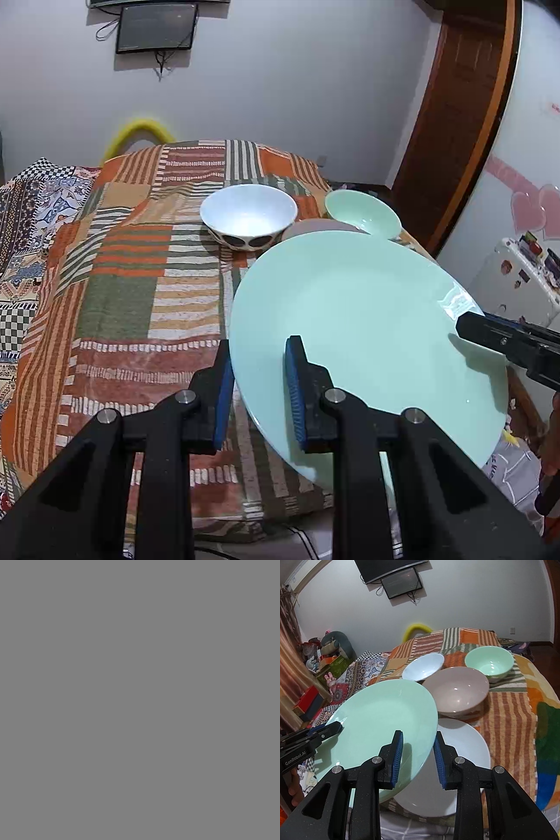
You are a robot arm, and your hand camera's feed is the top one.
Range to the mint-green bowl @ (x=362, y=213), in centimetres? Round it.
47 centimetres or so.
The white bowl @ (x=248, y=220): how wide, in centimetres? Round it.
That'd be about 14 centimetres.
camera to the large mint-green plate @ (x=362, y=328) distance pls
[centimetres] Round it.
Looks like 15 centimetres.
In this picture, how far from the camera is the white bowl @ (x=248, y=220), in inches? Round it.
Roughly 17 inches from the viewpoint.
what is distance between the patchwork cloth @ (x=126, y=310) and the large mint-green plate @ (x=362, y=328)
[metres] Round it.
They're about 0.27 metres apart.
